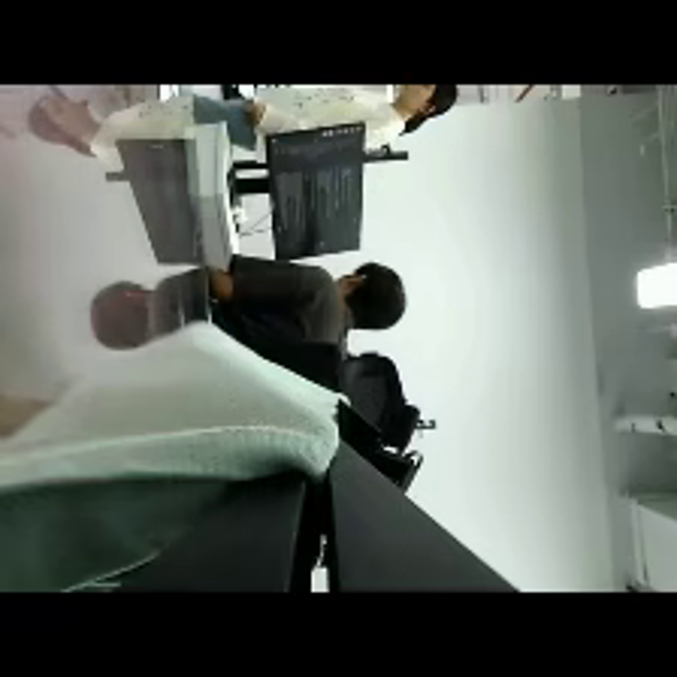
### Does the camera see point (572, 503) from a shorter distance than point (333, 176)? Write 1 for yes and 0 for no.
0

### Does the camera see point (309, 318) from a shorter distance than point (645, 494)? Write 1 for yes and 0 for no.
1

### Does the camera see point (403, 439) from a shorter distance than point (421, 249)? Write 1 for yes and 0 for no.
1

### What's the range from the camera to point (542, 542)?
around 5.10 meters

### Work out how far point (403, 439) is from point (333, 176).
around 1.27 meters

